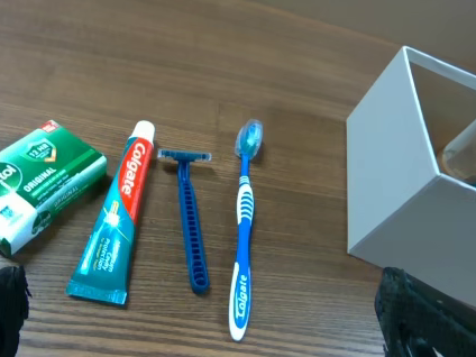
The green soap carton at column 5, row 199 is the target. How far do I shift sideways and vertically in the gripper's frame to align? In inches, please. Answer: Go 5 in to the left and 2 in down.
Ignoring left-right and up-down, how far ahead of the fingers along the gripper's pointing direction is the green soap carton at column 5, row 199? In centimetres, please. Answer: 11 cm forward.
